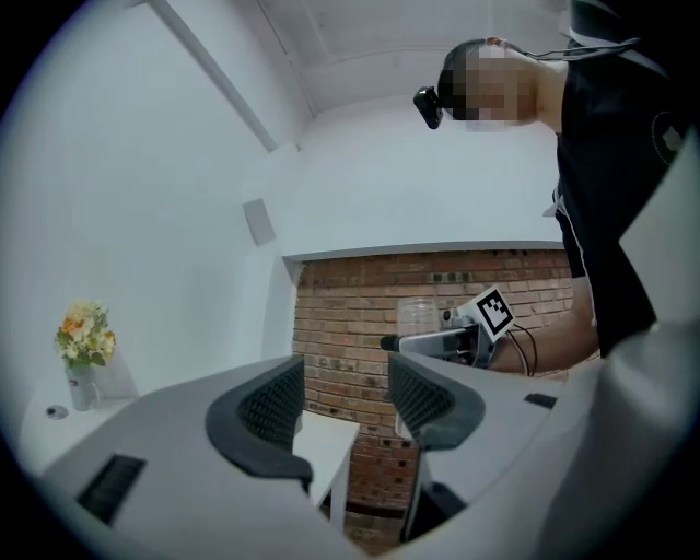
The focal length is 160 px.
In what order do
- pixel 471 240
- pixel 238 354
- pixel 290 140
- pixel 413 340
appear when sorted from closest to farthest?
1. pixel 413 340
2. pixel 471 240
3. pixel 238 354
4. pixel 290 140

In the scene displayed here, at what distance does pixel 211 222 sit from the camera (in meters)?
0.563

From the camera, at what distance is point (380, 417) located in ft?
1.956

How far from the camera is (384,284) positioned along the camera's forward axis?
77.0 cm

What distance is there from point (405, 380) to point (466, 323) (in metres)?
0.174

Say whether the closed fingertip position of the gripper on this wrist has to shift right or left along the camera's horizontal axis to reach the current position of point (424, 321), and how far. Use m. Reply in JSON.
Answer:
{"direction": "right", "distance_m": 0.099}

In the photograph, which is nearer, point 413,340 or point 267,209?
point 413,340

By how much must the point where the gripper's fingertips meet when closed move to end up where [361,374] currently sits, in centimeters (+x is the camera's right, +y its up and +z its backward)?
(4.3, -38.2, -56.8)

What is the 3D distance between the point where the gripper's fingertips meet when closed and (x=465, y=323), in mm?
172

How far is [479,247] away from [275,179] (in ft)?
3.430

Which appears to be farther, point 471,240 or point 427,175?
point 427,175

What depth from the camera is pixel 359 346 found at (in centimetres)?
71.8

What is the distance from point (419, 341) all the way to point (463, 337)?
0.069 meters

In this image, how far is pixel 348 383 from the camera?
2.229ft

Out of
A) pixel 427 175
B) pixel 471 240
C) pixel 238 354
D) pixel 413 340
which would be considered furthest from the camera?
pixel 427 175

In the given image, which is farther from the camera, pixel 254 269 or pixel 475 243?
pixel 254 269

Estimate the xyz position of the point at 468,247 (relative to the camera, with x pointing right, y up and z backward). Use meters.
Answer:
(0.515, 0.131, -0.624)

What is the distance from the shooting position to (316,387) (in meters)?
0.710

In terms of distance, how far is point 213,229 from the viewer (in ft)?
1.891

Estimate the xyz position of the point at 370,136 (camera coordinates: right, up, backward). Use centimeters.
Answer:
(13.8, 97.5, -92.5)

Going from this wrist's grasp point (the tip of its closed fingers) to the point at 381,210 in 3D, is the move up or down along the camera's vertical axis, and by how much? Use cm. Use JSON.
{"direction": "up", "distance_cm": 36.5}

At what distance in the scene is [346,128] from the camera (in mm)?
1029

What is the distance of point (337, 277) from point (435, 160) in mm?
847

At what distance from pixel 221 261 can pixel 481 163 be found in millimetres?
1414

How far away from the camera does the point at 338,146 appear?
96.7 centimetres

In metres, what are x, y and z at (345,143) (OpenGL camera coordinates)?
(-0.035, 0.928, -0.958)

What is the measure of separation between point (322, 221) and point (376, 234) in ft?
0.949
